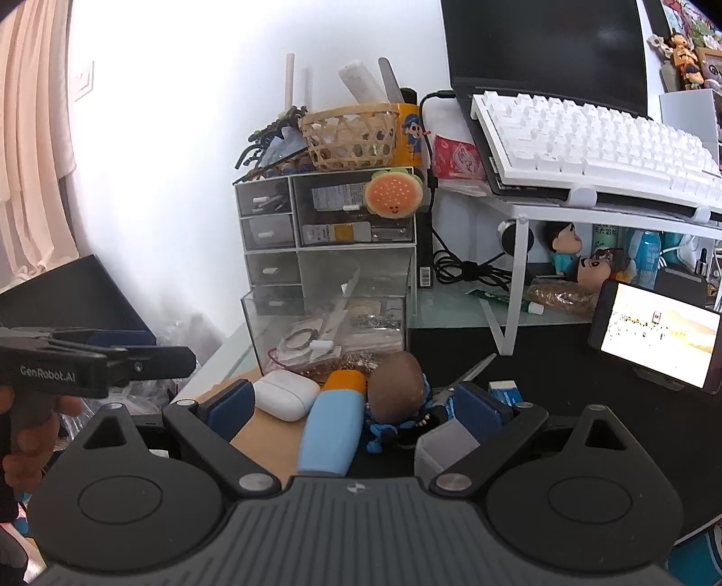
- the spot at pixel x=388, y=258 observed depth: 39cm
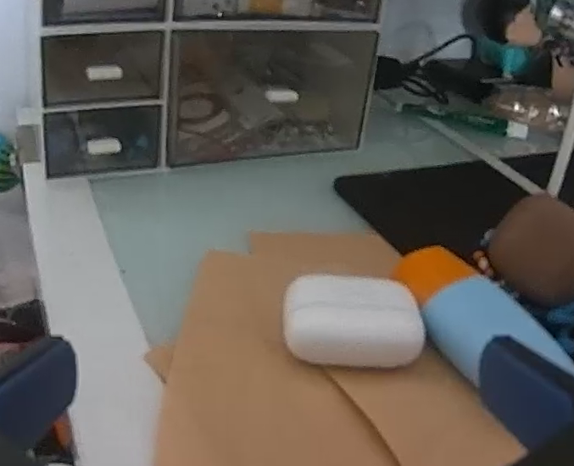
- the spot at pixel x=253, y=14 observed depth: 35cm
